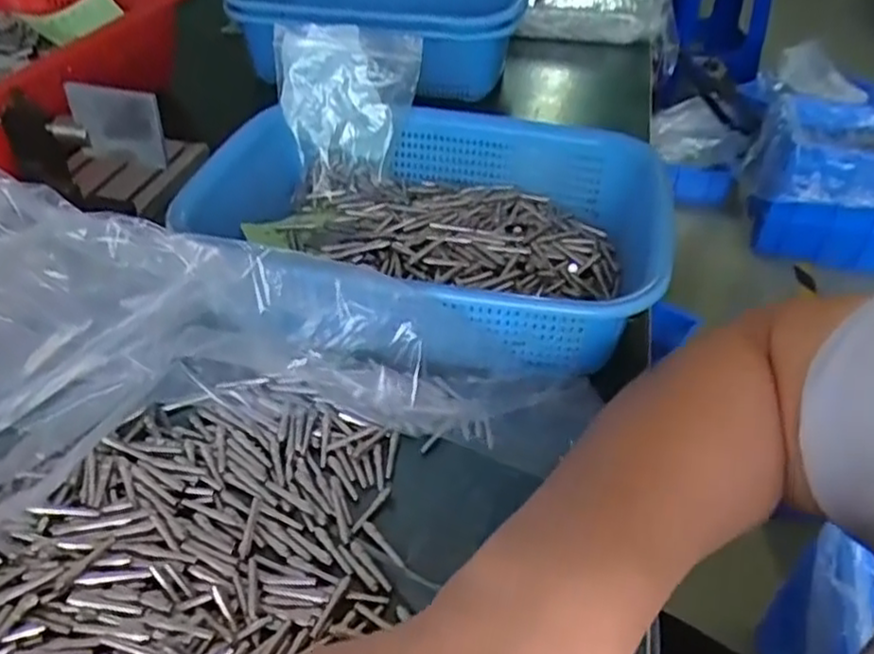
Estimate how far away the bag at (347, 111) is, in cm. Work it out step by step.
Endpoints: (319, 25), (319, 180)
Physical span ~ 11.4 cm
Span in pixels = 180 - 25 = 155 px
Focal length ~ 730 px
Depth = focal length * physical span / span in pixels = 730 * 11.4 / 155 = 53.7 cm
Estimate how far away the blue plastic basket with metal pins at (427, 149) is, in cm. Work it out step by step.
Endpoints: (244, 123), (670, 283)
Physical span ~ 29.7 cm
Span in pixels = sqrt((670 - 244)**2 + (283 - 123)**2) = 455 px
Depth = focal length * physical span / span in pixels = 730 * 29.7 / 455 = 47.7 cm
